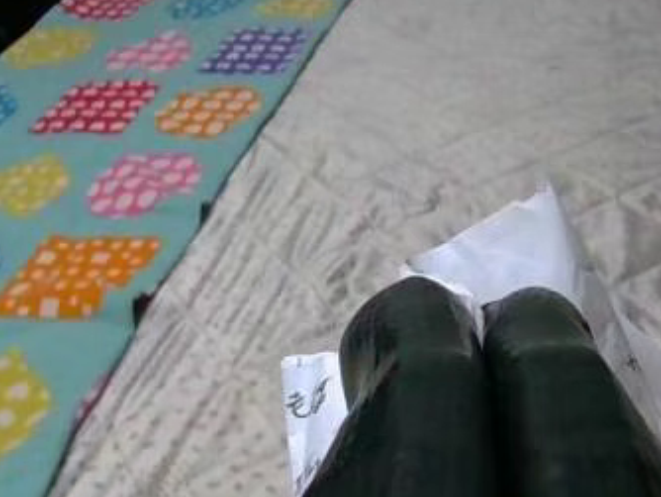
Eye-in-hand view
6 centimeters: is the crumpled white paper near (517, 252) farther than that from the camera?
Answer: yes
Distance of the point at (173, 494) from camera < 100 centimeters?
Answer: yes
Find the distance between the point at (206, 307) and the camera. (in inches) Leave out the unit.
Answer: 27.5
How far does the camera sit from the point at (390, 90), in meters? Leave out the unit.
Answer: 0.977
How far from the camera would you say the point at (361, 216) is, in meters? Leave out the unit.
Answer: 0.773
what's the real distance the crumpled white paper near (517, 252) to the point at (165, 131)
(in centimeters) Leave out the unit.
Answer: 88.9
